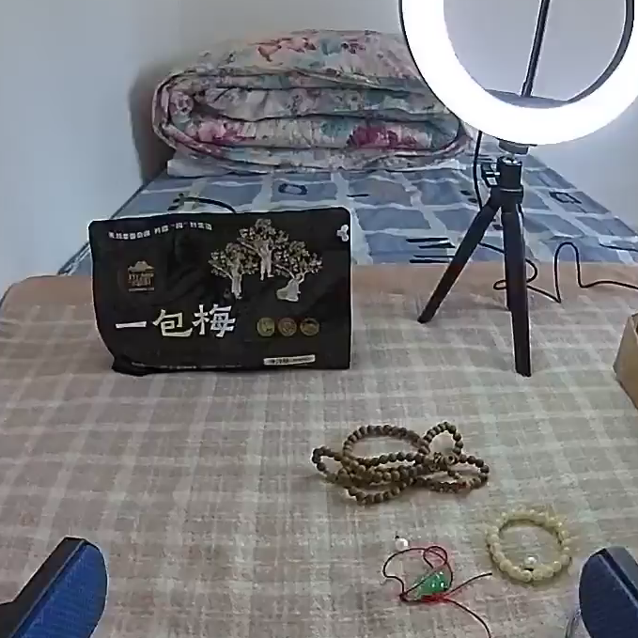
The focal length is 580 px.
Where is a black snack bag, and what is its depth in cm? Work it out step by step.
Pixel: (223, 299)
Endpoints: (219, 212), (222, 370)
Span in the image = sqrt((222 - 219)^2 + (370 - 212)^2) = 158 px
Physical span ≈ 14.3 cm
Distance = focal length * physical span / span in the image = 580 * 14.3 / 158 = 52.5 cm
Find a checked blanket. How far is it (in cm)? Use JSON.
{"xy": [194, 543], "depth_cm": 36.0}
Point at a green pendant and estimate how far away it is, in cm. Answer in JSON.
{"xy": [429, 585], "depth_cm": 33.1}
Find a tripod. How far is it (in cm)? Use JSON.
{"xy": [523, 299], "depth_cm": 53.3}
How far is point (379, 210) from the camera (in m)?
1.00
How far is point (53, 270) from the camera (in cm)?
79.5
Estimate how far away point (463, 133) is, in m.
1.22
